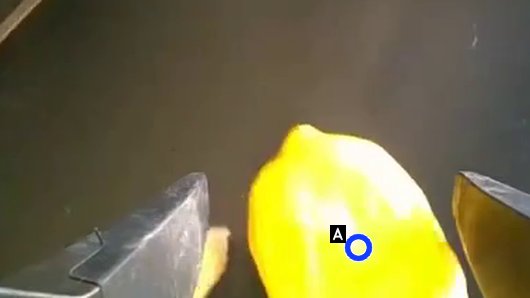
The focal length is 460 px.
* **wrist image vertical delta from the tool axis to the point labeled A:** Down: 0.5 centimeters.
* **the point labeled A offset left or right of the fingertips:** Right: 0.3 centimeters.
